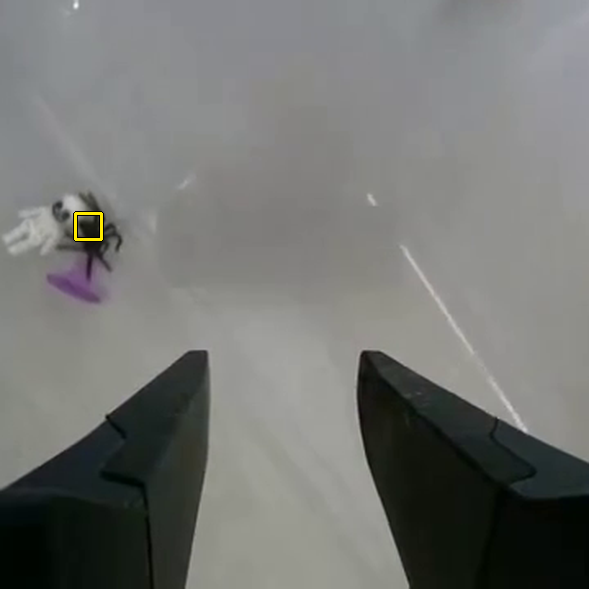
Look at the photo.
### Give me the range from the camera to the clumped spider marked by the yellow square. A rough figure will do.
215 mm

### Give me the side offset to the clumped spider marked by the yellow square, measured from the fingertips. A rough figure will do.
left: 74 mm

